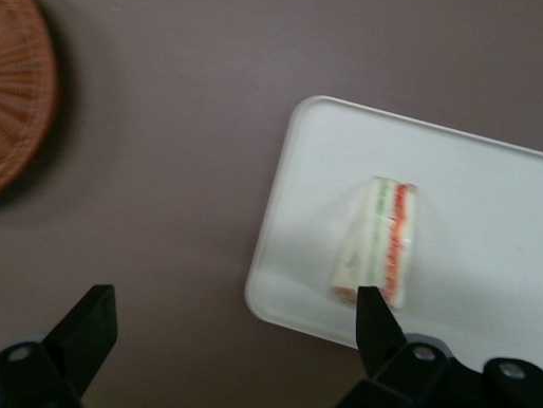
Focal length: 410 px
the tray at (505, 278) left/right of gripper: Right.
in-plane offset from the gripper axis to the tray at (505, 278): 27.2 centimeters to the right / 12.3 centimeters down.
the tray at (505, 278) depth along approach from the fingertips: 26.5 centimeters.
